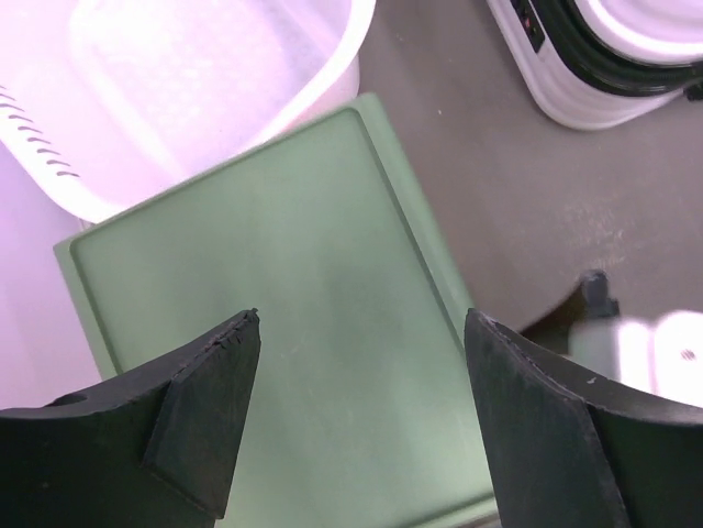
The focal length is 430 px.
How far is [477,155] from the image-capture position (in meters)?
0.411

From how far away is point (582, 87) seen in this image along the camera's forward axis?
0.319m

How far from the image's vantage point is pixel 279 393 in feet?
0.731

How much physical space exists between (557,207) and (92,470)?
417 mm

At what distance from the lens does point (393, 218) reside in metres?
0.218

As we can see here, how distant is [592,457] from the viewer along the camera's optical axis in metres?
0.066

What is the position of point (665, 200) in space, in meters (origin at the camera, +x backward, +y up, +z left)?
(-0.389, 0.059, -0.283)

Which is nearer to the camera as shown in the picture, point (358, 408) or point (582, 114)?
point (358, 408)

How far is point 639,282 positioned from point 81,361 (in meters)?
0.566

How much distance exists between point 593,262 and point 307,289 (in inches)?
11.83

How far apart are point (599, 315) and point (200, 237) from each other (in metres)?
0.205

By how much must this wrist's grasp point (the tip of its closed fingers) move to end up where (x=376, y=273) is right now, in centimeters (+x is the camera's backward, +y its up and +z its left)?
(-7.0, 1.5, -0.9)

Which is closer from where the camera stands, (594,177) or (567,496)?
(567,496)

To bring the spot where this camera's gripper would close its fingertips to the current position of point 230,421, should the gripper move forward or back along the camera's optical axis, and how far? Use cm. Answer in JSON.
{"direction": "back", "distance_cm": 3.3}

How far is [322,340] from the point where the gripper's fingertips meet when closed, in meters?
0.077

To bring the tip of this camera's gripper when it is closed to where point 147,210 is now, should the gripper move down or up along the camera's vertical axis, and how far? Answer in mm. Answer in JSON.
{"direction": "up", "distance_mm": 49}

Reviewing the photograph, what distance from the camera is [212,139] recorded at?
1.458ft

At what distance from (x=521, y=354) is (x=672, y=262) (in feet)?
1.253

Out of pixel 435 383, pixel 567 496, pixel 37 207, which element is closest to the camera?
pixel 567 496

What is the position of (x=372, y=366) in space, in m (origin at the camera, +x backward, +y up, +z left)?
(-0.218, -0.052, -0.008)

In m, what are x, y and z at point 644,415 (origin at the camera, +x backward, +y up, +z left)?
(-0.061, -0.022, -0.041)

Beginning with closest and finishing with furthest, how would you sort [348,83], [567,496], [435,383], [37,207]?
[567,496] < [435,383] < [348,83] < [37,207]

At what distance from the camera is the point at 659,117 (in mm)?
391

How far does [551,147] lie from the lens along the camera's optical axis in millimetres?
402

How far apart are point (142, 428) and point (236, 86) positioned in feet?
1.434

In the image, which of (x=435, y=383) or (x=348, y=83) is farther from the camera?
(x=348, y=83)

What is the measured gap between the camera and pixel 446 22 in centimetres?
41.8
